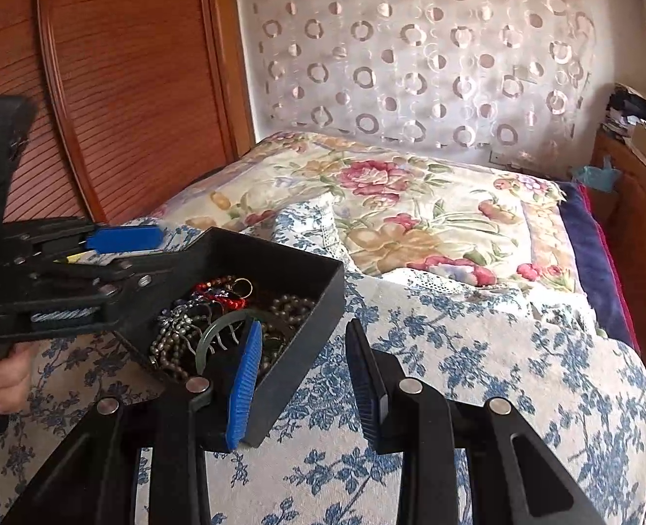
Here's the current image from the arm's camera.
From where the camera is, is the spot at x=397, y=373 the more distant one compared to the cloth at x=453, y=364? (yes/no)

No.

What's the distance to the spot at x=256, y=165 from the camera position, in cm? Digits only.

111.0

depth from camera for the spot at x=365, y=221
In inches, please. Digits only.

33.3

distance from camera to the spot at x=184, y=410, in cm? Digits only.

6.5

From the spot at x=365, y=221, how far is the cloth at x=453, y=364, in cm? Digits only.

67.4

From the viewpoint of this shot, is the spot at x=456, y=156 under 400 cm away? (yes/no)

Yes.

